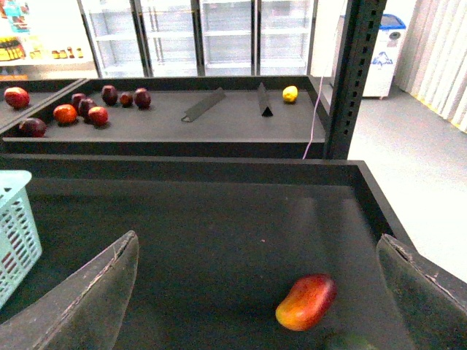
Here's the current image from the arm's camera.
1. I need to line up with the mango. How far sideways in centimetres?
Right 10.8 centimeters
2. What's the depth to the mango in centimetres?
46.0 centimeters
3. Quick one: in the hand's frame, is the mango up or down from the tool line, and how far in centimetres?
Down 33.1 centimeters
